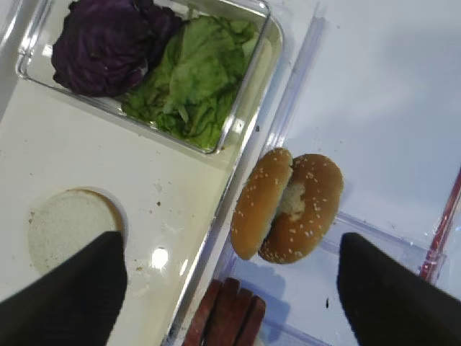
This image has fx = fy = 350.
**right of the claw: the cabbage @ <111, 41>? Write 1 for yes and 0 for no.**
0

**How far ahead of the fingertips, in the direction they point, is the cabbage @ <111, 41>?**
Something like 0.222 m.

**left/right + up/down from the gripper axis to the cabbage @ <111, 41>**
The gripper should go 0.102 m left and 0.059 m up.

